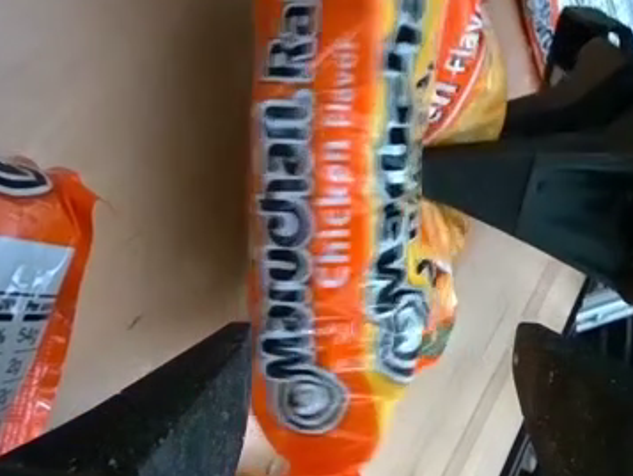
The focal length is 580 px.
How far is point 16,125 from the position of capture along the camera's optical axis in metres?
0.10

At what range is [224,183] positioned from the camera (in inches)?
5.64

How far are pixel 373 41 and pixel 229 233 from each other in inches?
2.55

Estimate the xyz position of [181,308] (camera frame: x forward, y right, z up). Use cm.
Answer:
(13.9, -3.2, -1.7)

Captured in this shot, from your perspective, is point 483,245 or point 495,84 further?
point 483,245

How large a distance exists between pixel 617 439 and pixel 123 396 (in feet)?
0.21

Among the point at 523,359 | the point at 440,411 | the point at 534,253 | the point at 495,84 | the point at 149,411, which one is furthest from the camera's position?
the point at 534,253

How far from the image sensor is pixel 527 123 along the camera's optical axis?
184mm

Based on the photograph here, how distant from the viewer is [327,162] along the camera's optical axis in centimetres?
10.8

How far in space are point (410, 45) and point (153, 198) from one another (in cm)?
6.3

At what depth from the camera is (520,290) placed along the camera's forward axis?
35.2cm

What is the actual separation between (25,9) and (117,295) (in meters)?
0.06

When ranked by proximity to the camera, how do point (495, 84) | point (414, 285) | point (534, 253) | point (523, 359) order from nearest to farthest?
point (523, 359) < point (414, 285) < point (495, 84) < point (534, 253)

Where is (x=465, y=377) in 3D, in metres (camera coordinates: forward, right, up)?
(0.302, 0.079, -0.074)

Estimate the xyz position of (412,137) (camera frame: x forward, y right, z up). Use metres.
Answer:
(0.113, 0.019, 0.020)

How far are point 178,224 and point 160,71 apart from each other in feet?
0.11

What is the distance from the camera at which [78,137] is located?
111 mm

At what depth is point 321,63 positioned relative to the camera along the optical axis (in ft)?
0.34

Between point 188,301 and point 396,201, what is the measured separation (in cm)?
5.9

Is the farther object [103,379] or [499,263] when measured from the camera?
[499,263]

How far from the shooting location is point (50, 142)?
10.7 cm

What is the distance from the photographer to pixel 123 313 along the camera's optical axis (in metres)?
0.13

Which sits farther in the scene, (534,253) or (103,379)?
(534,253)
